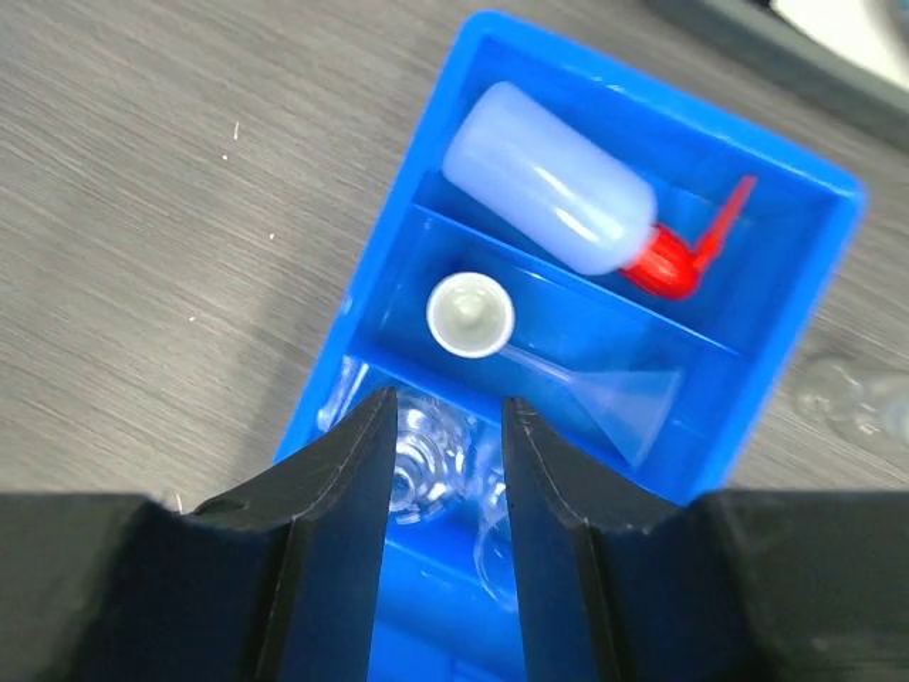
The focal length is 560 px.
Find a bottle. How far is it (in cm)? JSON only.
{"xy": [844, 394], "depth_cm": 32.3}
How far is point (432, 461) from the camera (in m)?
0.283
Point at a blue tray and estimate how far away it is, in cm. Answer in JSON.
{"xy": [730, 334], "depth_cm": 28.6}
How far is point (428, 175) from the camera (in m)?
0.265
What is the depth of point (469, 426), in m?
0.313
